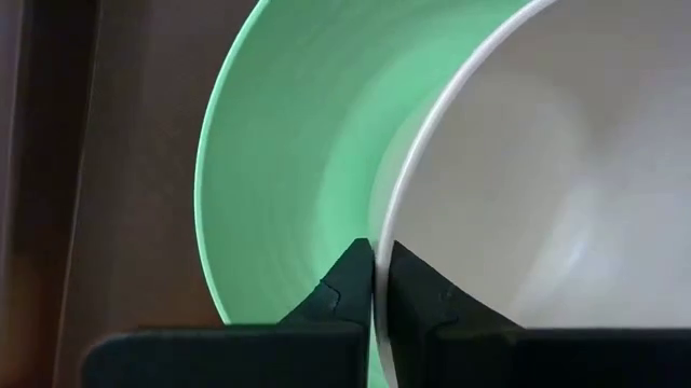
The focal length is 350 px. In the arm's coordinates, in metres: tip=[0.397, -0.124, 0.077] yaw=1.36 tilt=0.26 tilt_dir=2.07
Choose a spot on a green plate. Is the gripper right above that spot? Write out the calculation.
Green plate: at (337, 64)
Where the gripper would land: (341, 211)
Offset right in the picture ≈ -0.003 m
Offset up in the picture ≈ 0.069 m
Picture right, in the arm's axes = (cos(yaw), sin(yaw)) = (cos(1.36), sin(1.36)) = (0.209, 0.978)
Picture up, in the arm's axes = (-sin(yaw), cos(yaw)) = (-0.978, 0.209)
Move = offset right · picture right + offset up · picture up = -0.003 · (0.209, 0.978) + 0.069 · (-0.978, 0.209) = (-0.068, 0.011) m
Target = tip + move = (0.397, -0.124) + (-0.068, 0.011) = (0.329, -0.113) m
Length of the move = √((-0.068)² + 0.011²) = 0.069 m
Lined up (within 0.02 m)? 0.069 ≥ 0.02, so no
